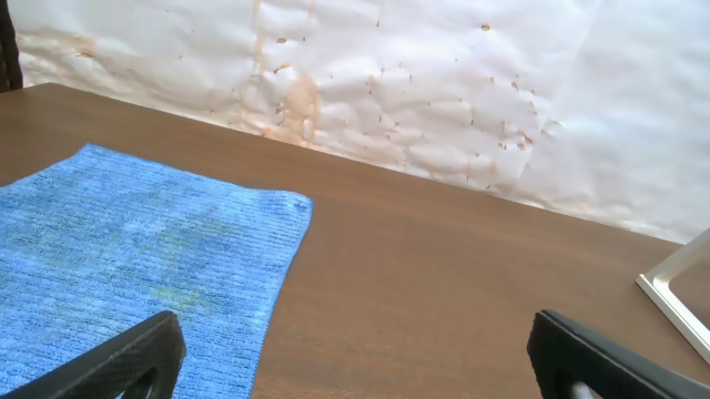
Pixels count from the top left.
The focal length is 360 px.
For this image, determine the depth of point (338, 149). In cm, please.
62.0 cm.

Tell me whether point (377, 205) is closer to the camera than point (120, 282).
No

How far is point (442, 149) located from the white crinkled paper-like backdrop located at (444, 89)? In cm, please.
Looks like 9.8 cm.

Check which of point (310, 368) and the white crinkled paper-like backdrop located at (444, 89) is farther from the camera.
The white crinkled paper-like backdrop located at (444, 89), by depth.

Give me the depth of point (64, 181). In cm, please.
Approximately 38.2 cm.

